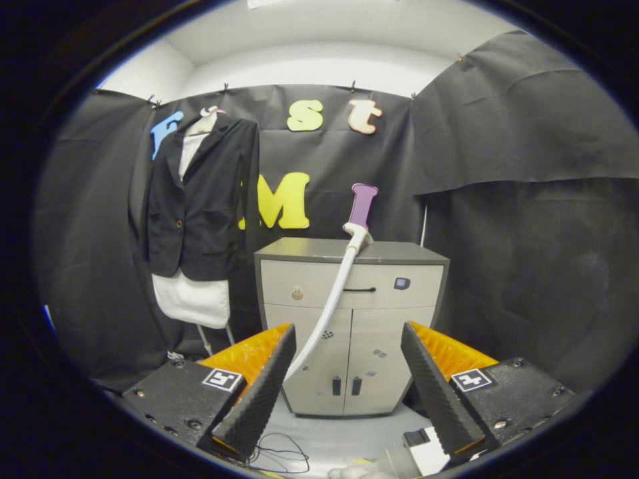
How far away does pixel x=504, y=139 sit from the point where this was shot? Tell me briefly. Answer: 382 mm.
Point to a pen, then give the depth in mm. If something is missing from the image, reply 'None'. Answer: None
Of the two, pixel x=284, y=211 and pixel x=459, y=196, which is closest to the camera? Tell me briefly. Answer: Pixel x=459, y=196, I think.
